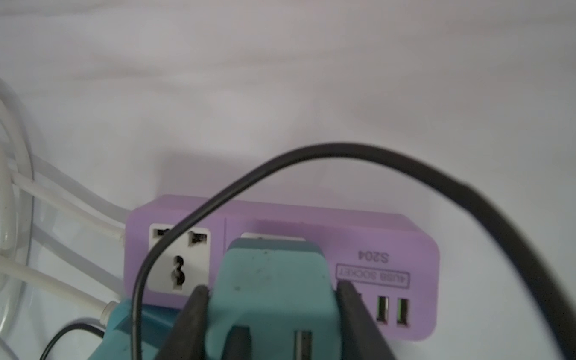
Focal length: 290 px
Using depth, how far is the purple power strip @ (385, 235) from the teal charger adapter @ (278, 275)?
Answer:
0.066 m or so.
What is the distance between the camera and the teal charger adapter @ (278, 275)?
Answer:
Roughly 0.100 m from the viewpoint.
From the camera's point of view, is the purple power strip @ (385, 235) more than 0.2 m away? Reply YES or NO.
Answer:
NO.
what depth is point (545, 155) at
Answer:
About 0.162 m.
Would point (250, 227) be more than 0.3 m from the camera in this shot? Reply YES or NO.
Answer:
NO.
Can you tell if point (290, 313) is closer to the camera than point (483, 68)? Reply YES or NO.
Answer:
YES.
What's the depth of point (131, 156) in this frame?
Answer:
0.171 m.
